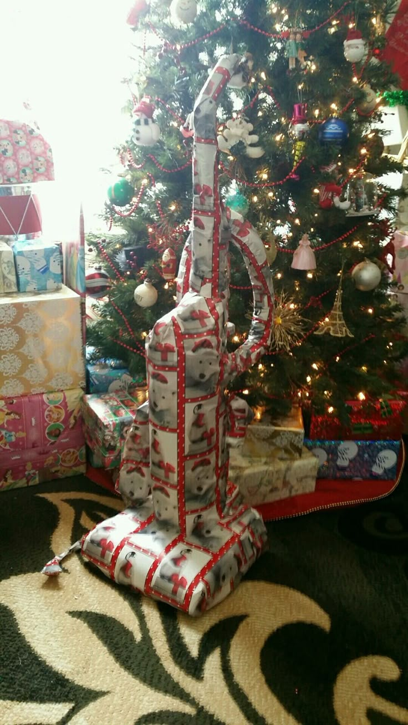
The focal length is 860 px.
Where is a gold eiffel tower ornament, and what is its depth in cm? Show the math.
Location: (335, 318)
Edges: (333, 336), (342, 270)
Apparent size = √((342 − 333)² + (336 − 270)²) = 67 px
Actual size ≈ 14.8 cm
Distance = focal length × actual size ÷ apparent size = 860 × 14.8 ÷ 67 = 190.0 cm
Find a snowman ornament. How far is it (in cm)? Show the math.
Location: (145, 124)
Edges: (143, 98), (146, 145)
Apparent size = √((146 − 143)² + (145 − 98)²) = 47 px
Actual size ≈ 10.1 cm
Distance = focal length × actual size ÷ apparent size = 860 × 10.1 ÷ 47 = 184.8 cm
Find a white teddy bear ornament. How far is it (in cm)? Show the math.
Location: (238, 136)
Edges: (224, 128), (264, 152)
Apparent size = √((264 − 224)² + (152 − 128)²) = 47 px
Actual size ≈ 9.7 cm
Distance = focal length × actual size ÷ apparent size = 860 × 9.7 ÷ 47 = 177.5 cm
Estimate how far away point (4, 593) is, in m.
1.655
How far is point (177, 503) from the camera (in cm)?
164.8
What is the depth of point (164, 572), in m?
1.613
